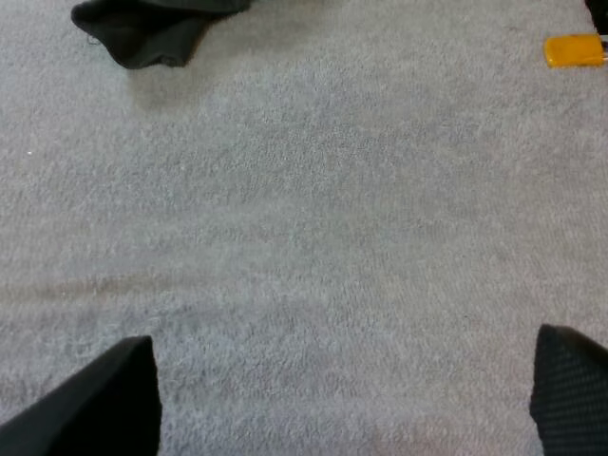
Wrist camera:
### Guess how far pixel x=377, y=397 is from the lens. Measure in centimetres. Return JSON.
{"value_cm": 23}

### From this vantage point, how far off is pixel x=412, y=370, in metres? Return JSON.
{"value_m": 0.23}

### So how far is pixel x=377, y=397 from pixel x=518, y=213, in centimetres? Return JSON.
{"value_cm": 11}

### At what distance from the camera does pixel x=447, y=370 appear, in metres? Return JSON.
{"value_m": 0.23}

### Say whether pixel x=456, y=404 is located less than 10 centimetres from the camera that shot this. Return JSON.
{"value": false}

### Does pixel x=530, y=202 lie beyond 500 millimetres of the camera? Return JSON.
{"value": false}

